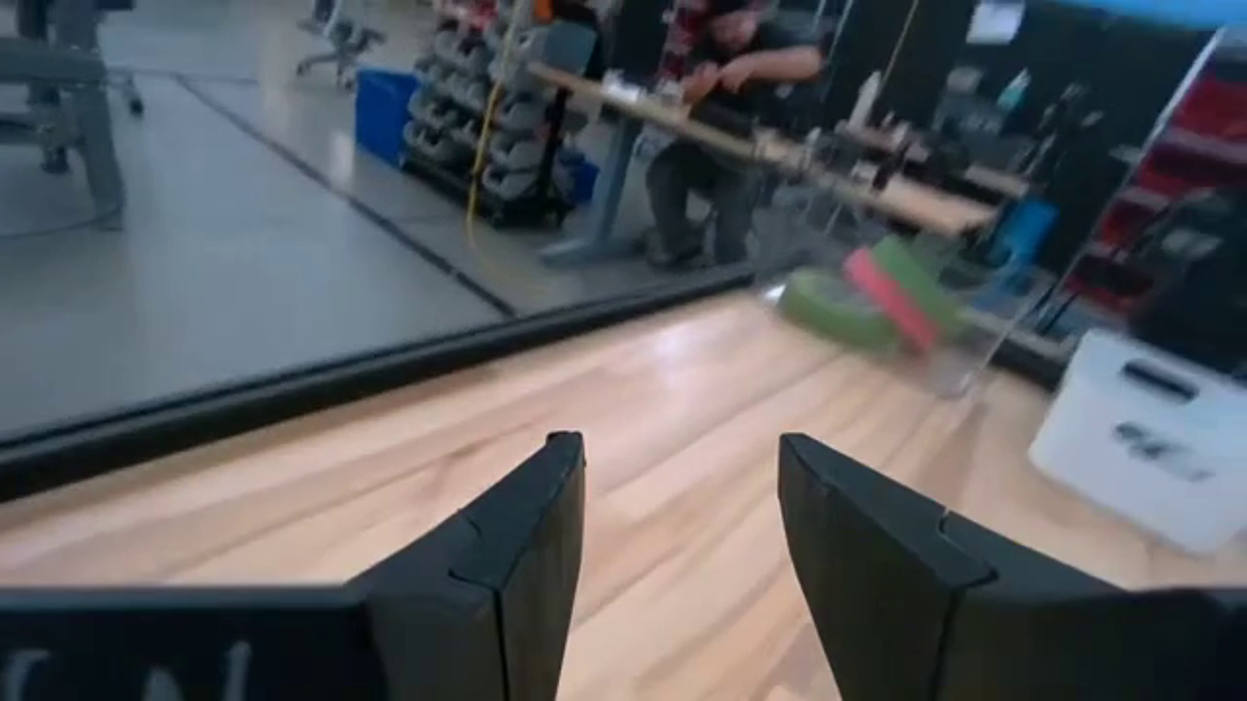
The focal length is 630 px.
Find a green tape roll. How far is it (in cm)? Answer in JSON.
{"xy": [825, 304], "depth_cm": 62.3}
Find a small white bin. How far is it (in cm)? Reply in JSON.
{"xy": [1140, 441], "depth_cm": 43.2}
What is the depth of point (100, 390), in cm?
147.0
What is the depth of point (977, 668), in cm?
5.6
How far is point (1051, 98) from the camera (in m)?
4.01
